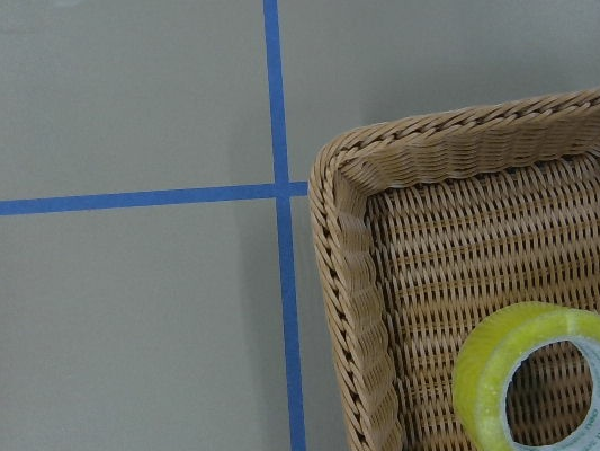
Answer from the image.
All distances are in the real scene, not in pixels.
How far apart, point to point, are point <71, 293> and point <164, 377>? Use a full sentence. Point <164, 377> lies at a distance from point <71, 293> of about 87 mm.
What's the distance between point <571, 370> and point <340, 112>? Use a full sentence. The straight-line distance between point <571, 370> and point <340, 112> is 239 mm.
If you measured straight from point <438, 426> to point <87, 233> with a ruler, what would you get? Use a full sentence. The 3D distance between point <438, 426> and point <87, 233> comes to 276 mm.
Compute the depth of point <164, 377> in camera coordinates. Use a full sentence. Relative to the camera, point <164, 377> sits at a depth of 367 mm.
